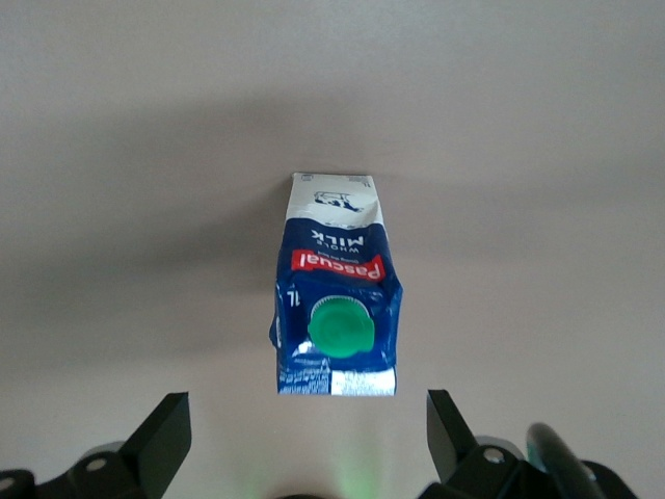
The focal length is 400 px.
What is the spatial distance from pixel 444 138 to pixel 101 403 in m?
0.500

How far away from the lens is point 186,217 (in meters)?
0.394

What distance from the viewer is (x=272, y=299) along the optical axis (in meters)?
0.440

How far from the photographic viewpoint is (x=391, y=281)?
228 mm

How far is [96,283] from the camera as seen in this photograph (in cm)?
41.8

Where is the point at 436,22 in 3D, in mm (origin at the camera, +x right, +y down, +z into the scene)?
(85, -191, 333)

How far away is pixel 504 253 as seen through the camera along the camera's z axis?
0.432 metres

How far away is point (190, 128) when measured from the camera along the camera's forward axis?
14.09 inches

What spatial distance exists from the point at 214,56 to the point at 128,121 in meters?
0.096

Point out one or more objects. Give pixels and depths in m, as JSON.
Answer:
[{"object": "milk", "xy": [335, 301], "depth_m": 0.216}]

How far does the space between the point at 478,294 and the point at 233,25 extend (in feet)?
1.187

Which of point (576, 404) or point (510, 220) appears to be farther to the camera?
point (576, 404)

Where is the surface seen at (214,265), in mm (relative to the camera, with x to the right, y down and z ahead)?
(-125, 15, 418)

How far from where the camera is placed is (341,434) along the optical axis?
0.538 m

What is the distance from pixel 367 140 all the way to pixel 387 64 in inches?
2.61

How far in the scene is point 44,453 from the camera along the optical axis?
0.520 m

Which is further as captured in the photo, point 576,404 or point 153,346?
point 576,404
